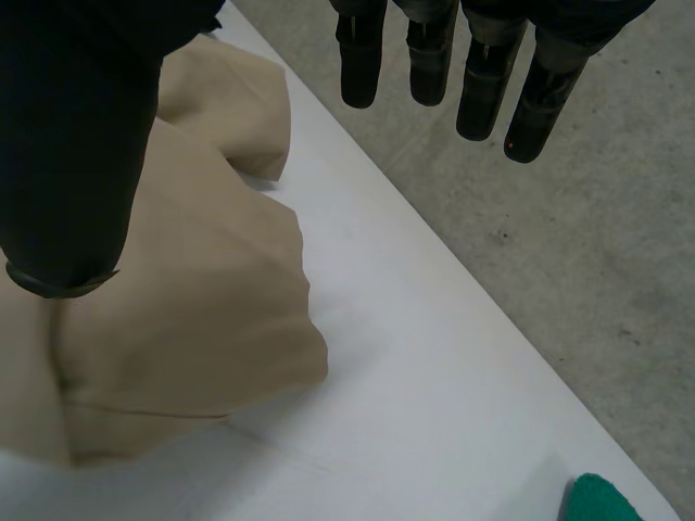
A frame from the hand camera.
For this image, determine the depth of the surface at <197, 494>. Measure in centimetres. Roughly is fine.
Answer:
19 centimetres
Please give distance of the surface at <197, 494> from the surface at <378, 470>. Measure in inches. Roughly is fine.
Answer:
5 inches
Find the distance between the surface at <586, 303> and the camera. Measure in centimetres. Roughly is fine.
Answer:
58 centimetres
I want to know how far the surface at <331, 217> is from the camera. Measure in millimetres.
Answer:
466 millimetres
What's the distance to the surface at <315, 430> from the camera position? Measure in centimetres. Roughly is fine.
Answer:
26 centimetres
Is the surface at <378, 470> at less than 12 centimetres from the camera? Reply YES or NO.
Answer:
NO
